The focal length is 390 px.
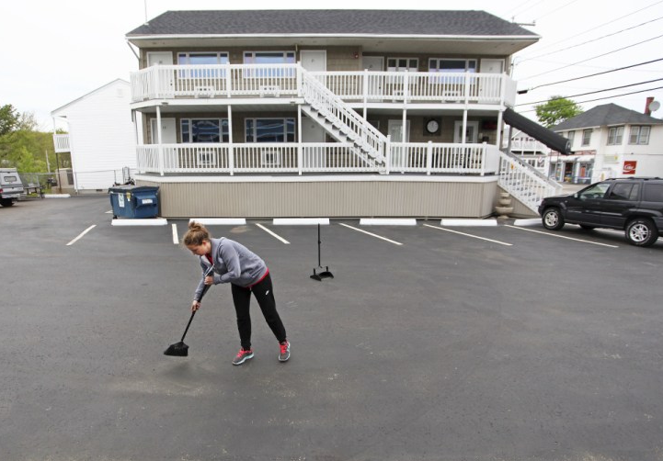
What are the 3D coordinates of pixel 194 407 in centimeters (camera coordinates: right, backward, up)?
(-121, -344, -156)

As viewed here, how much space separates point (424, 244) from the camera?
10.3 meters

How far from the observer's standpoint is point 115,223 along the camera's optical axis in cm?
1289

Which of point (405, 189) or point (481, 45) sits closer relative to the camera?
point (405, 189)

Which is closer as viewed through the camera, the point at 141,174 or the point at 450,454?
the point at 450,454

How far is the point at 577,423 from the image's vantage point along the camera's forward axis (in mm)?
3275

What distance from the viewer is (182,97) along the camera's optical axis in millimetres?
14739

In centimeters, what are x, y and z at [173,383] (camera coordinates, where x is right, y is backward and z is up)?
(-155, -381, -150)

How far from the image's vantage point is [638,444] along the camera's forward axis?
3023 mm

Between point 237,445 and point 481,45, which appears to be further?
point 481,45

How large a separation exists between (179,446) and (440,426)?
2063mm

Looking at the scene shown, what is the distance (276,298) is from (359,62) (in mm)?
14029

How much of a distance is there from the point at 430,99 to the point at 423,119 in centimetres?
309

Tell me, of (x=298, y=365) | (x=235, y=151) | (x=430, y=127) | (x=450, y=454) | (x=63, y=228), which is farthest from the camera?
(x=430, y=127)

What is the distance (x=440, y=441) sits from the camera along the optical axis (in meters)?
3.04

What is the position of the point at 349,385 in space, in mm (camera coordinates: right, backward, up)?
(180, -3824, -1512)

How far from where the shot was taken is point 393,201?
564 inches

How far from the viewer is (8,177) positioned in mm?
19619

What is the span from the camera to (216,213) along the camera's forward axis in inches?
558

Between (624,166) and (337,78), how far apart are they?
34.2 m

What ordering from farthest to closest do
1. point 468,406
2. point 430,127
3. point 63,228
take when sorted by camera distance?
1. point 430,127
2. point 63,228
3. point 468,406

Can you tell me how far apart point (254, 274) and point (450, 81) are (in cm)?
1522

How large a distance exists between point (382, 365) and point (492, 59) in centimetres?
1795
